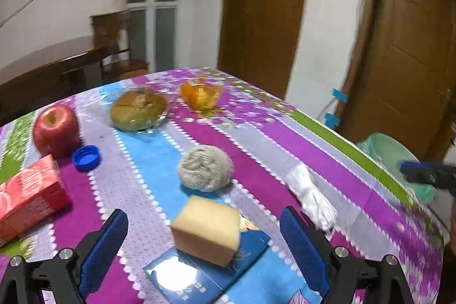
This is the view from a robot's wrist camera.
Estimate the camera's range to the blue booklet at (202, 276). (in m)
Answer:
approximately 0.138 m
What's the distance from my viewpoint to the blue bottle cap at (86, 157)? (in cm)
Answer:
approximately 24.6 cm
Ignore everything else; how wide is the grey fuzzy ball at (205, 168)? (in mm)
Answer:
approximately 57 mm
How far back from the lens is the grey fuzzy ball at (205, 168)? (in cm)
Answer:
approximately 20.1 cm
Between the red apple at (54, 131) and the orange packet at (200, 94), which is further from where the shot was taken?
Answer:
the orange packet
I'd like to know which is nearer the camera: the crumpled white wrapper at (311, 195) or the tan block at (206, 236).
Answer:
the tan block
